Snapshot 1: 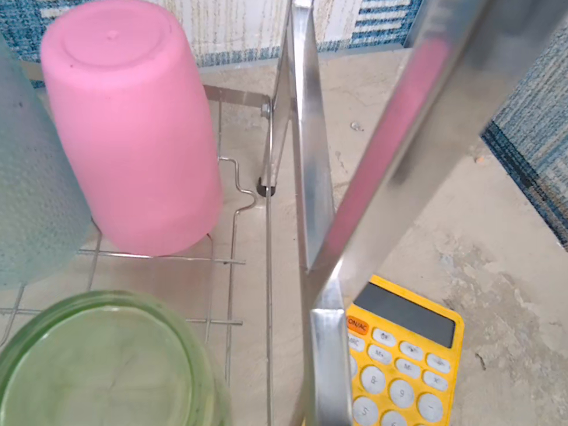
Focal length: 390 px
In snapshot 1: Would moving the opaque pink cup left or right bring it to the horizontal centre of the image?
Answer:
Right
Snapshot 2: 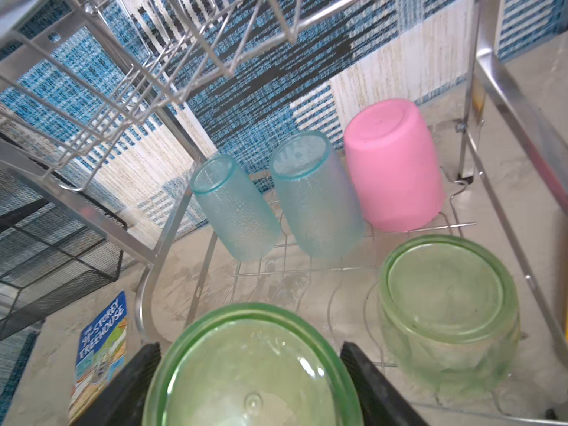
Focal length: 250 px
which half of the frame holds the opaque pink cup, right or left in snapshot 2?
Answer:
Right
